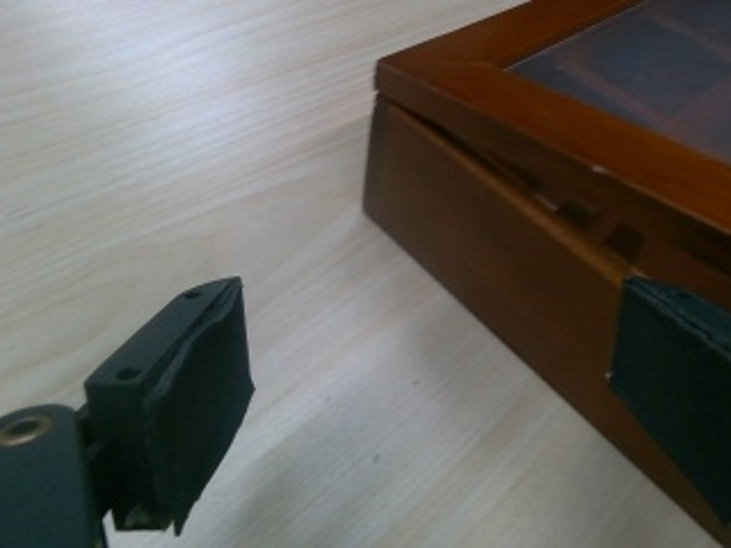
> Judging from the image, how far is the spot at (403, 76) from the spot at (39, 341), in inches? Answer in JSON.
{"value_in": 5.2}
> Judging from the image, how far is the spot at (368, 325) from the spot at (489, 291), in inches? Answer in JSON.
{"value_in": 1.6}
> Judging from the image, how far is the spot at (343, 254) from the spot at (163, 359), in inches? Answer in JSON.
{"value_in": 4.4}
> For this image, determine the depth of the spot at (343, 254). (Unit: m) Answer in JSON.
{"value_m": 0.176}
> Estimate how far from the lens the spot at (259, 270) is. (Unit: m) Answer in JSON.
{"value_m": 0.169}
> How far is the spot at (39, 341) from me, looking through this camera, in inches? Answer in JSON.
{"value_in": 5.8}
